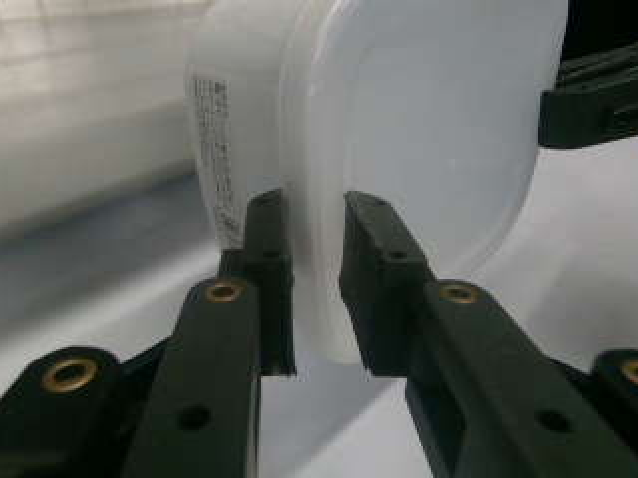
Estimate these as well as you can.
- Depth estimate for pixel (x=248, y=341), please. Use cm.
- 6.3 centimetres
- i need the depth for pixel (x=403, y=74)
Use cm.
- 12.4 centimetres
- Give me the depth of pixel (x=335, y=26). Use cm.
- 9.9 centimetres
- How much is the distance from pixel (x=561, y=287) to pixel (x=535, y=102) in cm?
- 16.3 centimetres
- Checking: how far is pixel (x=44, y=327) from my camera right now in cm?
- 16.5 centimetres
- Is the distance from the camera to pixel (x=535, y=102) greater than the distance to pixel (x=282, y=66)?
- yes
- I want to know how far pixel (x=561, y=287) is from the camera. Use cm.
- 28.8 centimetres
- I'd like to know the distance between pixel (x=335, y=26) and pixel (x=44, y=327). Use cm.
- 15.6 centimetres
